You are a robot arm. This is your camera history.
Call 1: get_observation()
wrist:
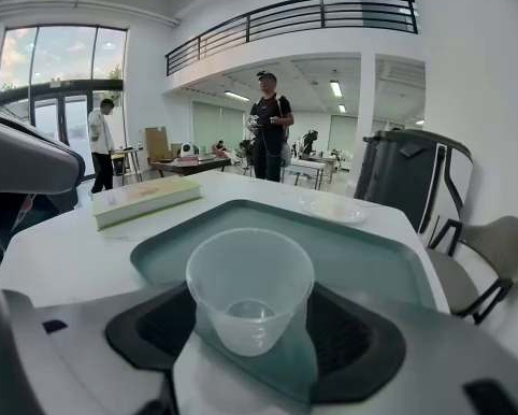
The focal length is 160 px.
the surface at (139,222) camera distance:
0.26 m
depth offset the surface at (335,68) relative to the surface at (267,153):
0.74 m
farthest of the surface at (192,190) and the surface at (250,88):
The surface at (250,88)
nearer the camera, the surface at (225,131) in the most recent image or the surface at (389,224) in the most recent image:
The surface at (389,224) in the most recent image
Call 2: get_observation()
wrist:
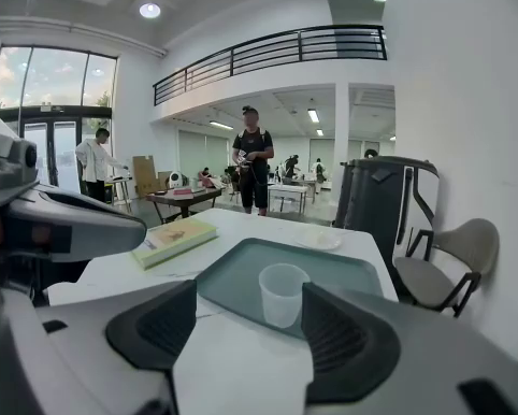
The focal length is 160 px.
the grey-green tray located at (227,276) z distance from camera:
0.32 m
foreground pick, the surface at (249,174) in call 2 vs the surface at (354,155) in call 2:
The surface at (249,174) in call 2
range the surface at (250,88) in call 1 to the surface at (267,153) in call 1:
4.13 m
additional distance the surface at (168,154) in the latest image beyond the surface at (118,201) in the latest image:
1.58 m
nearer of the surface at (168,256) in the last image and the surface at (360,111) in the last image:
The surface at (168,256) in the last image
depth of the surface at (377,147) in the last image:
5.25 m
